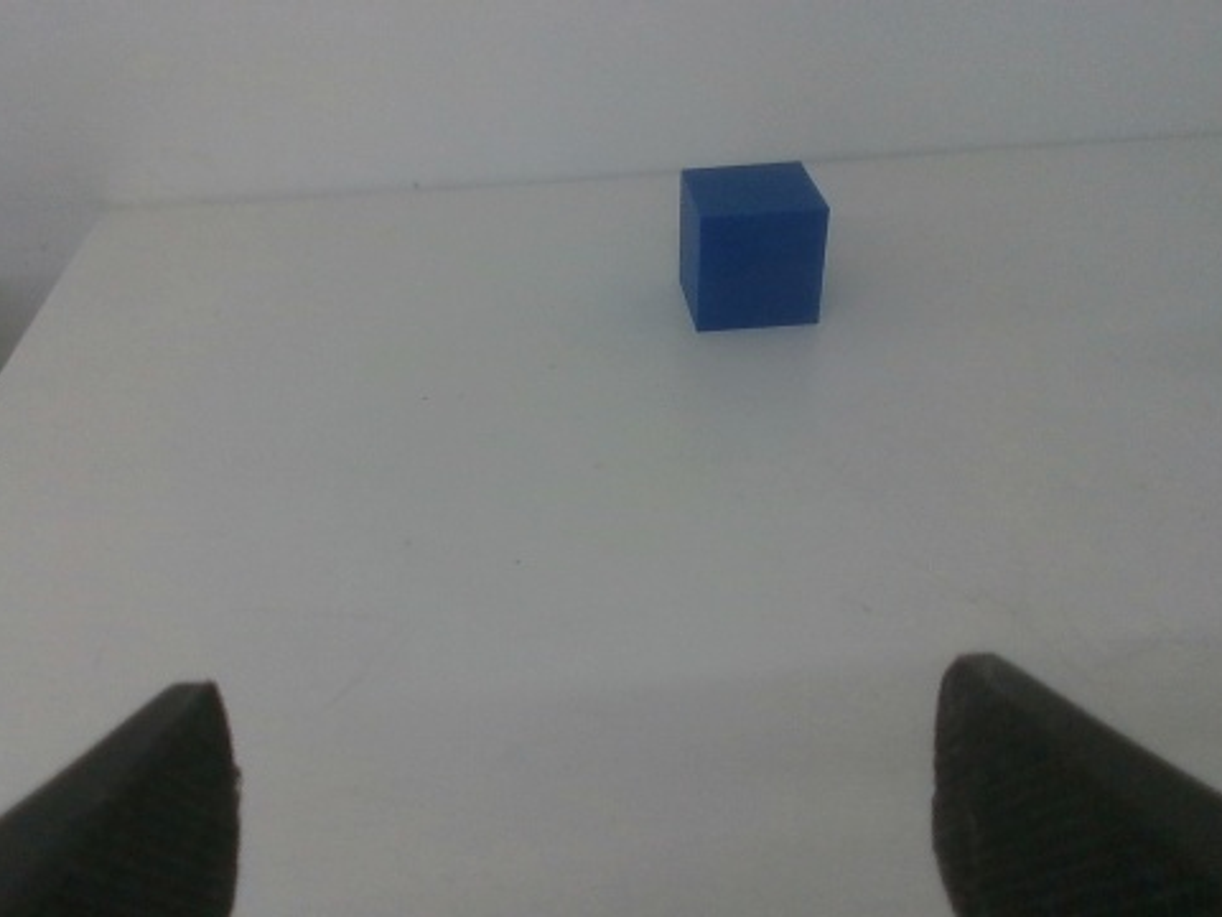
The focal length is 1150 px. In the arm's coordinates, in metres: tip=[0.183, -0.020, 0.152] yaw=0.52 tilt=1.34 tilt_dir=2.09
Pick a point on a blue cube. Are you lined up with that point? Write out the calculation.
Blue cube: at (754, 248)
Going straight down, the gripper lands: below the picture
Offset right in the picture: about 0.072 m
Offset up in the picture: about 0.331 m
Picture right, in the arm's axes = (cos(yaw), sin(yaw)) = (cos(0.52), sin(0.52)) = (0.868, 0.497)
Picture up, in the arm's axes = (-sin(yaw), cos(yaw)) = (-0.497, 0.868)
Move = offset right * picture right + offset up * picture up = 0.072 * (0.868, 0.497) + 0.331 * (-0.497, 0.868) = (-0.102, 0.323) m
Target = tip + move = (0.183, -0.020) + (-0.102, 0.323) = (0.081, 0.303) m
Distance to move = sqrt((-0.102)^2 + 0.323^2) = 0.339 m
Lined up (within 0.02 m)? 0.339 >= 0.02, so no
